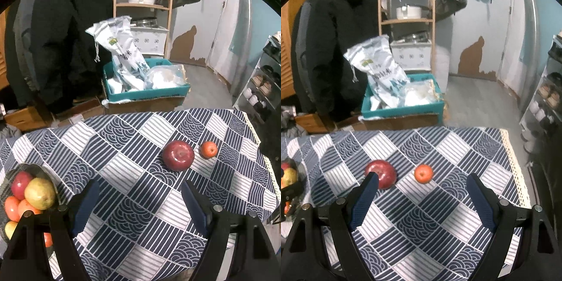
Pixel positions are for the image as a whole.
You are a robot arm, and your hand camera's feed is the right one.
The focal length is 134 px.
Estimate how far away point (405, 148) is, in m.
0.37
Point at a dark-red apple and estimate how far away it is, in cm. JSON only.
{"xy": [381, 176], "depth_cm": 26.9}
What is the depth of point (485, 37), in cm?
106.6
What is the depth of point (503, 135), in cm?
36.7
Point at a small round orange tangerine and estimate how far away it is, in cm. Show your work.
Pixel: (424, 173)
Edge pixels: (413, 174), (433, 174)
Size in pixels = 433 - 413 = 20 px
Real size ~ 4.5 cm
Distance from the camera = focal length * real size / size in pixels = 134 * 4.5 / 20 = 30.1 cm
